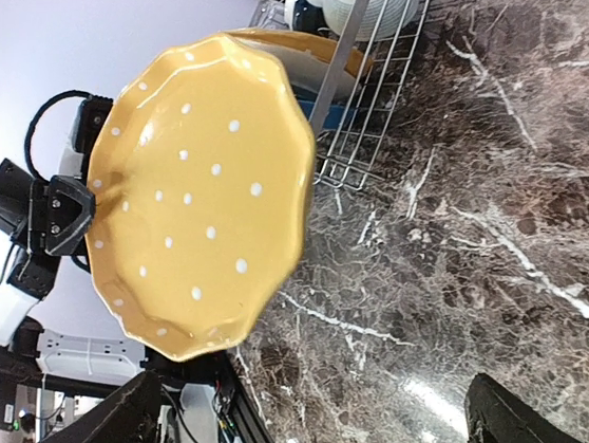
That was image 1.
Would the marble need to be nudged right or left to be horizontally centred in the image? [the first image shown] left
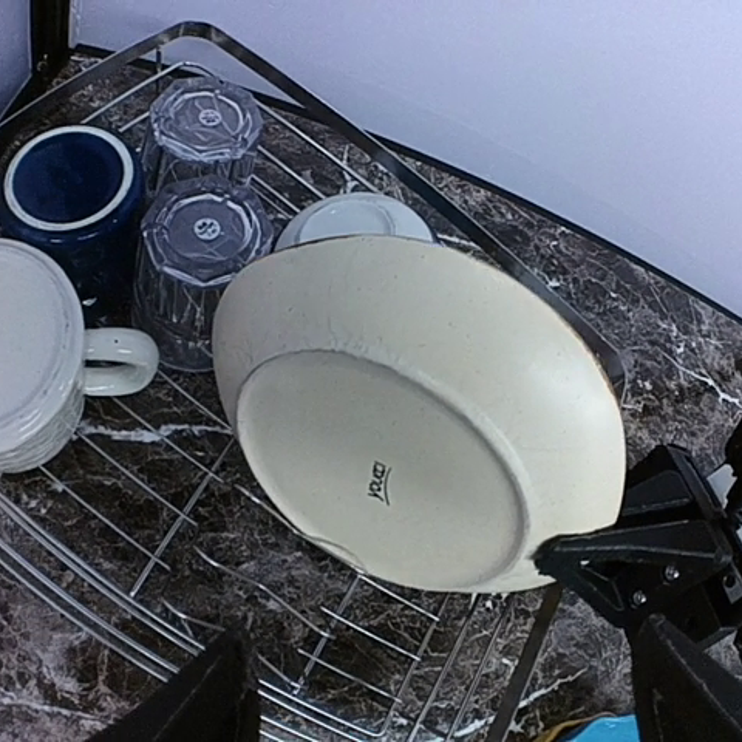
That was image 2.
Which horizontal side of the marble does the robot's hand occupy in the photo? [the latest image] right
